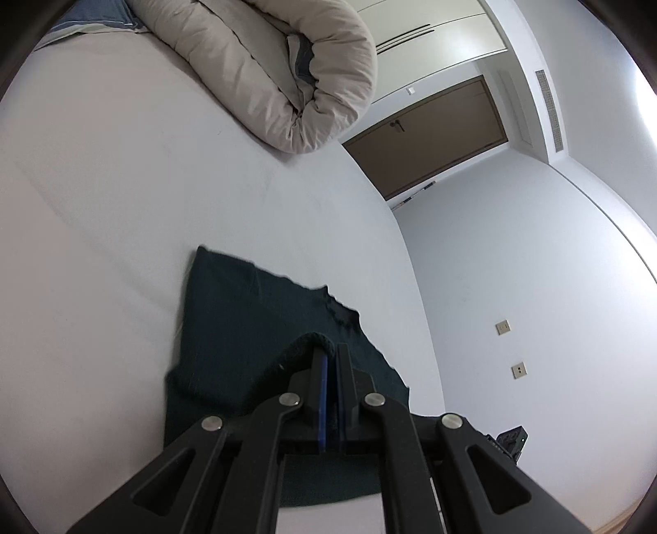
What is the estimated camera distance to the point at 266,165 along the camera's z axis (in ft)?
1.595

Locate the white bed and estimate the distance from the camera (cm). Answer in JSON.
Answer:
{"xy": [123, 185], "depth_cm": 19.7}

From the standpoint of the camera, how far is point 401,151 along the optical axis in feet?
8.240

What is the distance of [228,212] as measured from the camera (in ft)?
1.101

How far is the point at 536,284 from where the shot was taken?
1.349 metres

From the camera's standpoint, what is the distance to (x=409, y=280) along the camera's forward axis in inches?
46.36

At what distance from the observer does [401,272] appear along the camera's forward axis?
111.0 cm

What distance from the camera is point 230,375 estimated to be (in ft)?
0.746

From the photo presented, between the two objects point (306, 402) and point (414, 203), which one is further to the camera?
point (414, 203)

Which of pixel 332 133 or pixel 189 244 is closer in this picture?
pixel 189 244

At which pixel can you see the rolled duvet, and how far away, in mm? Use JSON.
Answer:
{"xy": [288, 74], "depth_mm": 455}

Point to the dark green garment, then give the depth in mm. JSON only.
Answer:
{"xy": [246, 312], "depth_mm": 283}

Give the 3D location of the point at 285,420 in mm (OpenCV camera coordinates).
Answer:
(-13, 44, 72)

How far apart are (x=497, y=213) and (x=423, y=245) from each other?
808 millimetres

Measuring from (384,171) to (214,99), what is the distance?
8.536 ft

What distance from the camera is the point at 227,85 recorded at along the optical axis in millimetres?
405

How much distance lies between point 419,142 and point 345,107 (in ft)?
8.207

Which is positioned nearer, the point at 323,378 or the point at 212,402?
the point at 323,378

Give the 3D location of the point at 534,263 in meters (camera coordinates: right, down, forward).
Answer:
(1.572, -0.146, 1.429)

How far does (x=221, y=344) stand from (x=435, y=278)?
1.951m
